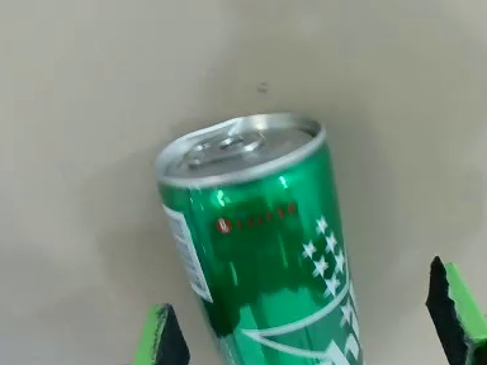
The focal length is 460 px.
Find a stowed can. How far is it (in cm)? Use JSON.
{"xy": [247, 192], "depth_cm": 11.4}
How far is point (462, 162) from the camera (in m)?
0.173
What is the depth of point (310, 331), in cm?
13.0
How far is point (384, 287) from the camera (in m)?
0.191
